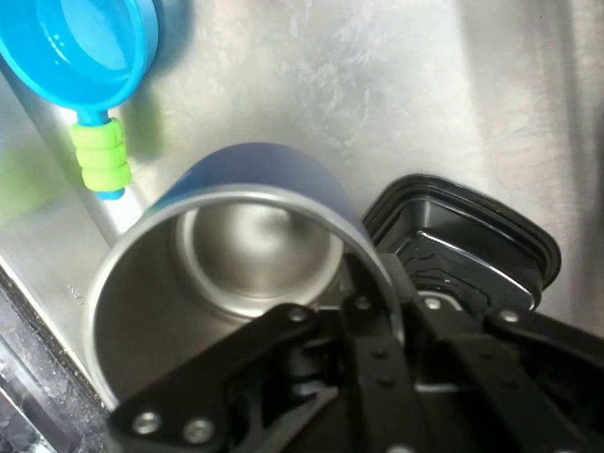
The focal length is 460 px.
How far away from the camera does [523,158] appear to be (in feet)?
1.083

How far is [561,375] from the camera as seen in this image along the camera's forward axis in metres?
0.109

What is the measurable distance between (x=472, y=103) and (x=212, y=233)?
210mm

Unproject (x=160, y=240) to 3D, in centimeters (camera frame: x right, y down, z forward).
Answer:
(-5.9, 0.6, 19.1)

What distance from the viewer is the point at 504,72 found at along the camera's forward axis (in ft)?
0.997

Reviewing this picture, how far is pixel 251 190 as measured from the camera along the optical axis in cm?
12.5

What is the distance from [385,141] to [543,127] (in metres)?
0.105

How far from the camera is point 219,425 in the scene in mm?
85

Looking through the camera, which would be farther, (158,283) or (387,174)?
(387,174)

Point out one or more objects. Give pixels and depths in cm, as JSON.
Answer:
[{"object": "mug", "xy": [256, 251], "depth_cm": 21.9}, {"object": "scoop", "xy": [77, 57], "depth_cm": 36.8}, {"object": "tub", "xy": [479, 245], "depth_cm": 34.0}]

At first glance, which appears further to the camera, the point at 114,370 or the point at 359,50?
the point at 359,50

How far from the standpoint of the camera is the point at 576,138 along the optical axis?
0.313 meters

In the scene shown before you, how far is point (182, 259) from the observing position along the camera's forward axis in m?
0.203

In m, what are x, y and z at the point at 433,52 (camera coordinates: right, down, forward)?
(0.087, -0.115, 0.309)

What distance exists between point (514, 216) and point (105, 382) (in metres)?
0.310

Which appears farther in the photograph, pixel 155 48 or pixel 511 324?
pixel 155 48

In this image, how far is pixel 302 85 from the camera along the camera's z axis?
1.124 ft

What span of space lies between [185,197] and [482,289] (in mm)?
274
